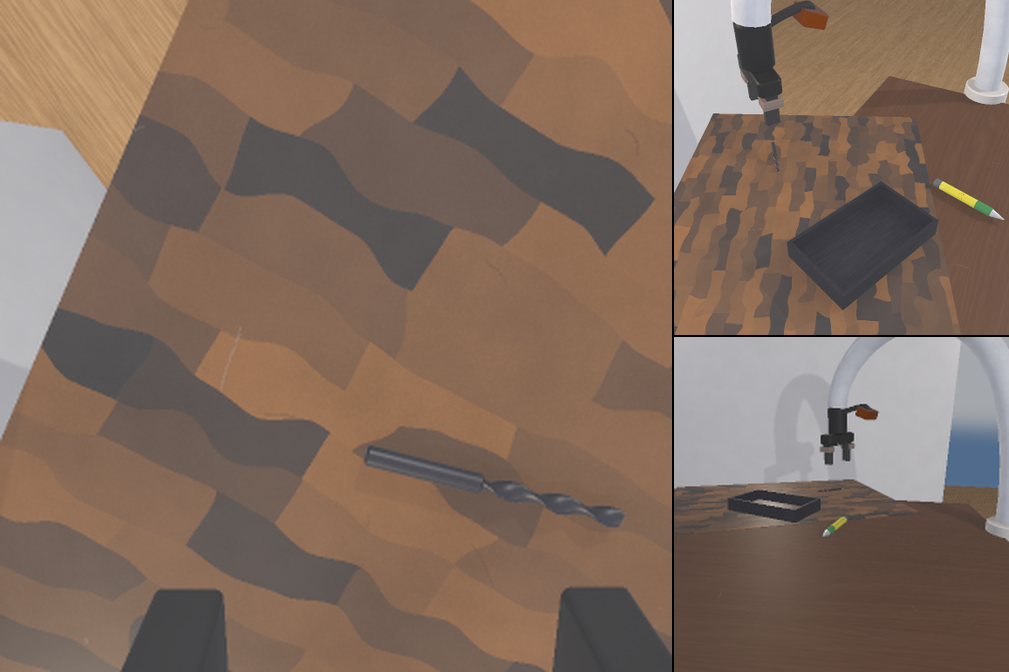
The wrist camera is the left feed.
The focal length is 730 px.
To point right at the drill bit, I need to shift three centimetres right and zero centimetres up.
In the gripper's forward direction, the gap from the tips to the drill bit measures seven centimetres.
